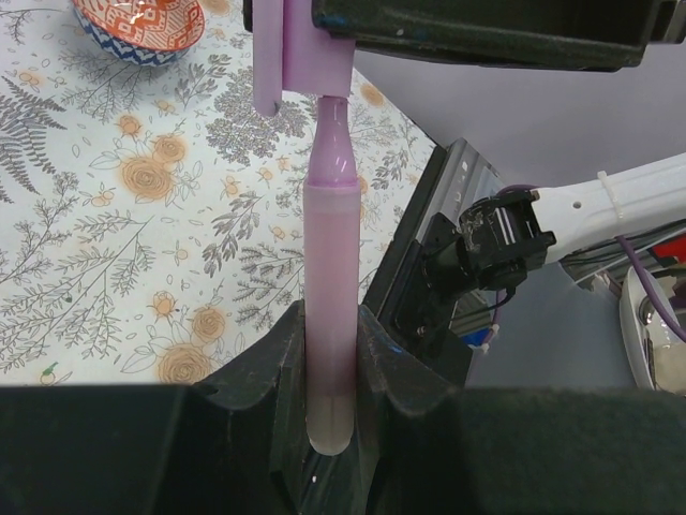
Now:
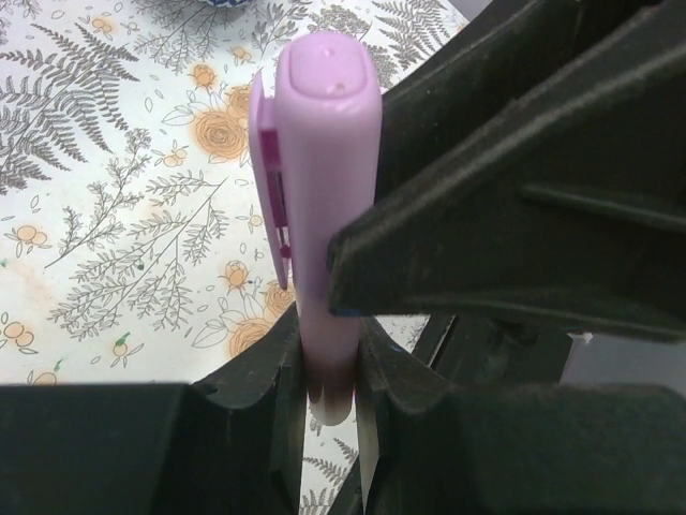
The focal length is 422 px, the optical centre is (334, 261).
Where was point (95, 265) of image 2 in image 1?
[22, 299]
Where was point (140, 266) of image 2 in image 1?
[69, 299]
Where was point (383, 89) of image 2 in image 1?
[296, 138]
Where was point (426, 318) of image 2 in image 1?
hidden
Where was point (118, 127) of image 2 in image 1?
[45, 170]
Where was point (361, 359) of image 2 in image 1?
on the gripper
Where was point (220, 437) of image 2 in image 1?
on the gripper
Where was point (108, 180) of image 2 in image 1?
[36, 220]
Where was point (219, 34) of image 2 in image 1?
[143, 89]
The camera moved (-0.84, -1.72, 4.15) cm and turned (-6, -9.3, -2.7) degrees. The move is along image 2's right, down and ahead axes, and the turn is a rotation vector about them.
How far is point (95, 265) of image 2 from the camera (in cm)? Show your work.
In image 1: (22, 299)
Lens distortion: small
Without the rotation = (22, 299) rotated by (6, 9.3, 2.7) degrees = (118, 241)
Parallax in y = 241 - 265 = -24 px
Pixels from centre = 241 - 261 = -20 px
Depth = (focal length × move down - pixels from centre × move ahead) / parallax = (422 × (-1.72) - (-20) × 4.15) / (-24) = (-725.84 - (-83)) / (-24) = -642.84 / (-24) = 26.8 cm
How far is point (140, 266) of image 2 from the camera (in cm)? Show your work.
In image 1: (69, 299)
Lens distortion: small
Without the rotation = (69, 299) rotated by (6, 9.3, 2.7) degrees = (157, 243)
Parallax in y = 243 - 266 = -23 px
Pixels from centre = 243 - 261 = -18 px
Depth = (focal length × move down - pixels from centre × move ahead) / parallax = (422 × (-1.72) - (-18) × 4.15) / (-23) = (-725.84 - (-74.7)) / (-23) = -651.14 / (-23) = 28.3 cm
